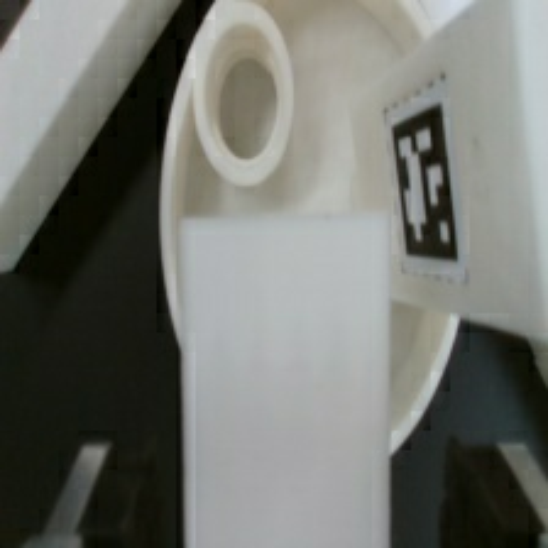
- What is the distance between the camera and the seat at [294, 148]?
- 148 millimeters
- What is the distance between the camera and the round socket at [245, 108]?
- 150 millimeters
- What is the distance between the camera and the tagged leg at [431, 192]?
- 91 millimeters
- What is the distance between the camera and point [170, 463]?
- 161 millimeters
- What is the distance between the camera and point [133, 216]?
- 155 millimeters
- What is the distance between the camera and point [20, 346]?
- 158 millimeters
